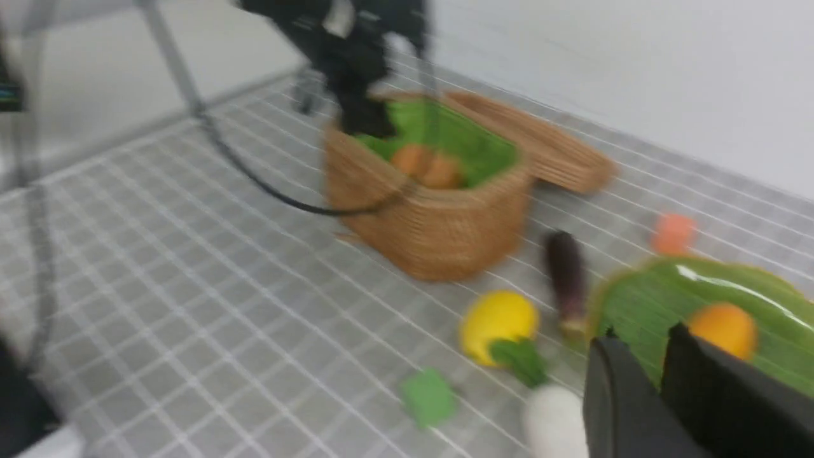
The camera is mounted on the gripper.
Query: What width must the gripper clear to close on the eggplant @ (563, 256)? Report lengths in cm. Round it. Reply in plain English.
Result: Side to side, the width of the eggplant @ (563, 256) is about 4 centimetres.
